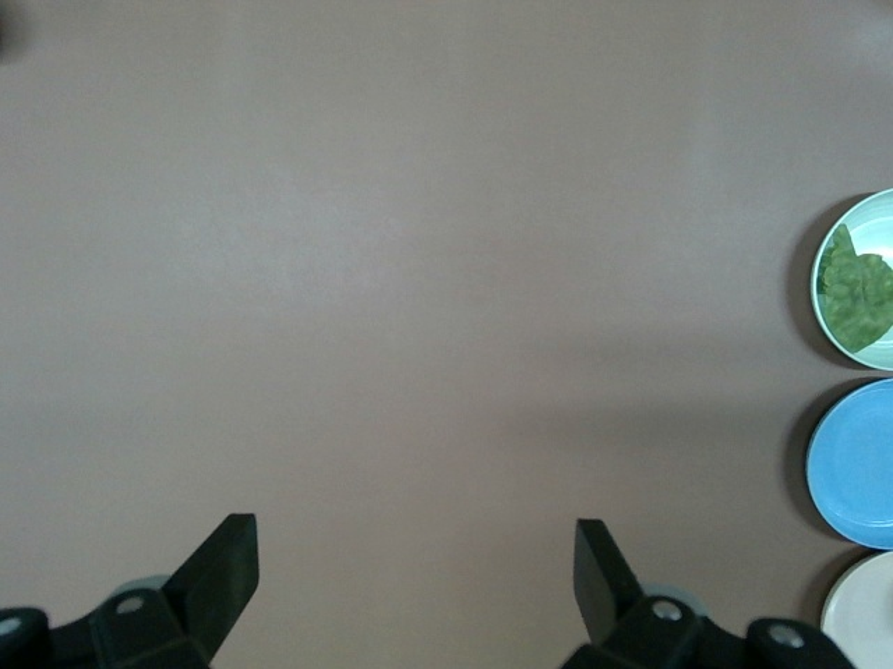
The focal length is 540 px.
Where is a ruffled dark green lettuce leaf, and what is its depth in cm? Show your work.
Position in the image: (854, 286)
Endpoints: (855, 250), (855, 351)
Apparent size = 351 - 250 = 101 px
Actual size ≈ 11.1 cm
Distance from the camera = focal length * actual size / apparent size = 540 * 11.1 / 101 = 59.3 cm
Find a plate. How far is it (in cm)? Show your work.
Position in the image: (851, 446)
Endpoints: (849, 395), (849, 538)
Apparent size = 538 - 395 = 143 px
Actual size ≈ 15.8 cm
Distance from the camera = focal length * actual size / apparent size = 540 * 15.8 / 143 = 59.7 cm
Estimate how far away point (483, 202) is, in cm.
59.8
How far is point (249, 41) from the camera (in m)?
0.585
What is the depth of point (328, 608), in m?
0.634
